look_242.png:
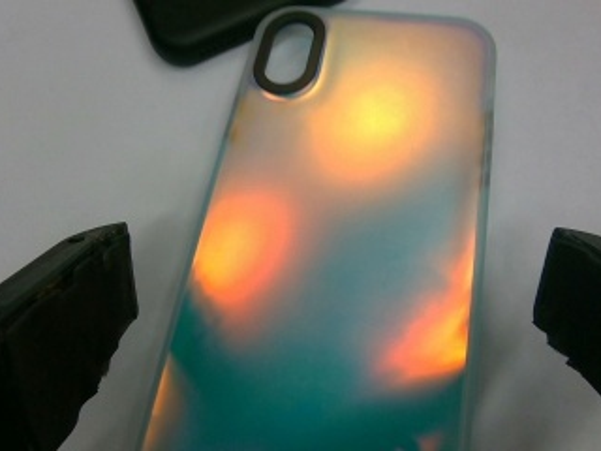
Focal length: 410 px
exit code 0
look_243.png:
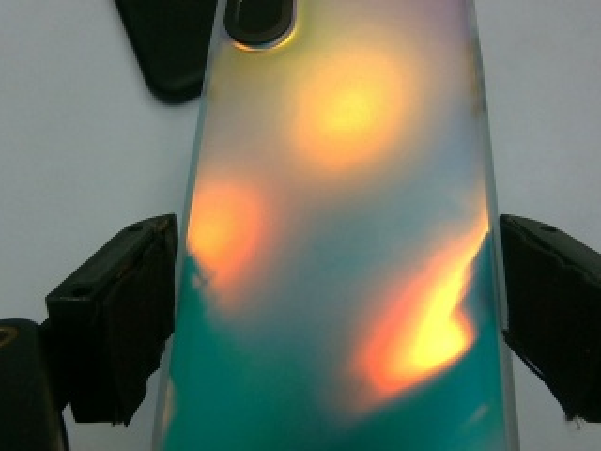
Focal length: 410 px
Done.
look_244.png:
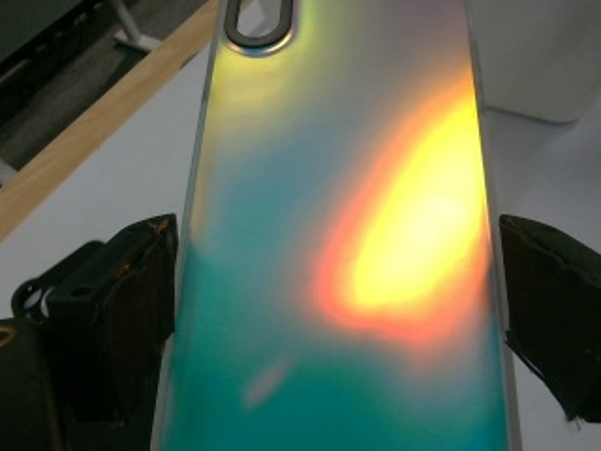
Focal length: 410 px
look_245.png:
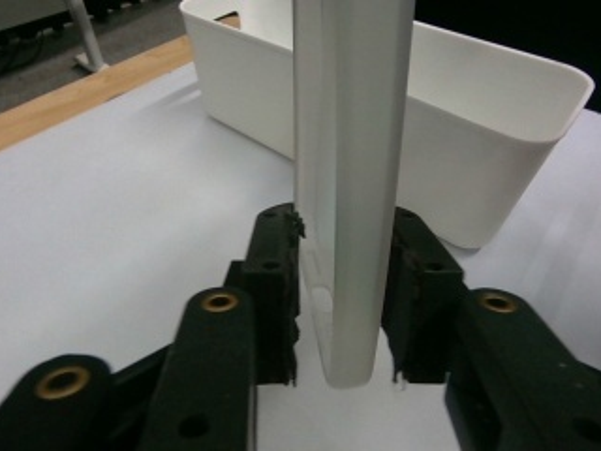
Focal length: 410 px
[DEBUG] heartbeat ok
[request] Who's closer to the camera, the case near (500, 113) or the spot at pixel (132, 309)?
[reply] The spot at pixel (132, 309), by the look of it.
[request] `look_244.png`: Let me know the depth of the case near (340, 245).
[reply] Close to 86 millimeters.
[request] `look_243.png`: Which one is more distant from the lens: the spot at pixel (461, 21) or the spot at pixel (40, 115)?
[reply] It would be the spot at pixel (40, 115).
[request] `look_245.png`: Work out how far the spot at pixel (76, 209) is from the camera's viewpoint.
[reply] 290 millimeters, roughly.
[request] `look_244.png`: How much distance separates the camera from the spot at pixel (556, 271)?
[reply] The camera is 70 millimeters from the spot at pixel (556, 271).
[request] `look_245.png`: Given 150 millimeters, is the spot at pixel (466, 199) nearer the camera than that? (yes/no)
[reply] no
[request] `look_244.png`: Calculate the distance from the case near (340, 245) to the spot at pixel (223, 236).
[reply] approx 25 millimeters
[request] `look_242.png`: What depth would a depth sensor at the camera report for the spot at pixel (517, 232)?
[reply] I'd say 114 millimeters.
